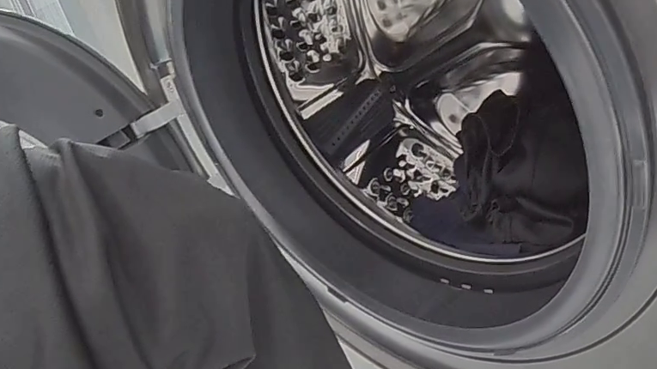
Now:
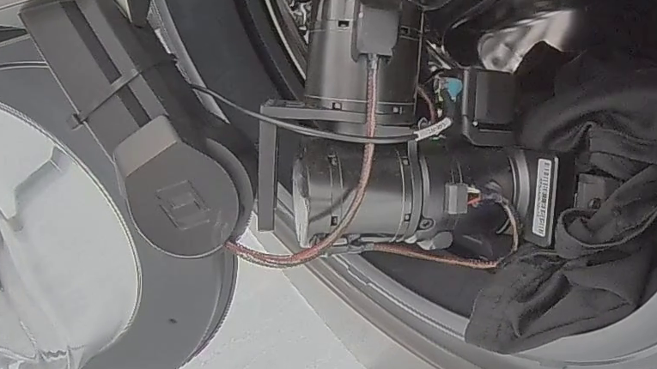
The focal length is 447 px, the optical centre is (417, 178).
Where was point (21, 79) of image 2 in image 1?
[36, 109]
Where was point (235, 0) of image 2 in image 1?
[236, 54]
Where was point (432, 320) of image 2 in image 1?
[399, 333]
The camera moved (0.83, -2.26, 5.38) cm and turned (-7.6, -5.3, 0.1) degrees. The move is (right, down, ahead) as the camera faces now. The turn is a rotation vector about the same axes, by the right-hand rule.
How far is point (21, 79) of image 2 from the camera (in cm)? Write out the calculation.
Match in image 1: (36, 109)
Lens distortion: too large to triangulate
Depth by eye ≈ 25.3 cm
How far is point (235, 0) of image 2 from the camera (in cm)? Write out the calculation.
Match in image 1: (236, 54)
Lens distortion: too large to triangulate
Depth by eye ≈ 27.2 cm
